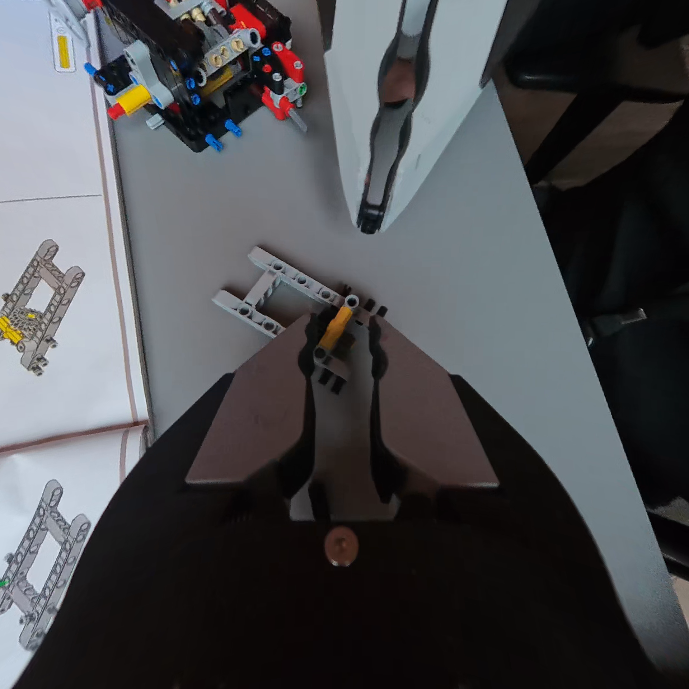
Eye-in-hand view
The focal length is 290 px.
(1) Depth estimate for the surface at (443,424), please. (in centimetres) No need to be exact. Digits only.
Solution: 8
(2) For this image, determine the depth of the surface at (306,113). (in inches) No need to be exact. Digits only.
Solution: 8
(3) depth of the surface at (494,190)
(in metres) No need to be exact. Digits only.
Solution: 0.22
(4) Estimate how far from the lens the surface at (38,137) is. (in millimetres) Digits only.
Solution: 158
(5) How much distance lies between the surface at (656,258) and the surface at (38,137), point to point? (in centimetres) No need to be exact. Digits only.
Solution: 41
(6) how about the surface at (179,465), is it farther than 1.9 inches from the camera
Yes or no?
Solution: Yes
